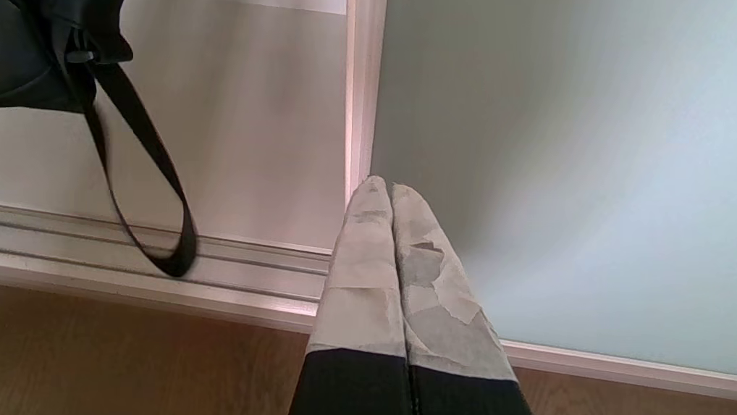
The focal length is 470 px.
Next: pixel (111,313) or pixel (263,93), which is closer to the camera? Tell me briefly. Of the two, pixel (111,313) and pixel (263,93), the one nearest the camera is pixel (111,313).
camera to pixel (136,169) distance pls
Measure in millimetres. Tell me briefly. From the lens, pixel (136,169) is about 616 mm away.
Tell me how far into the scene pixel (56,397) sits, measured from the camera. Measure in millimetres. Tell me briefly. The range from the camera to pixel (56,397) is 538 mm.
Which has the lower depth value, pixel (297,72) or pixel (30,214)? Tell me briefly. Of pixel (297,72) and pixel (30,214), the camera is closer to pixel (30,214).
Depth of pixel (235,384) from the viewer, in millimetres? Tell me briefly. From the viewpoint of this photo, pixel (235,384) is 567 mm away.
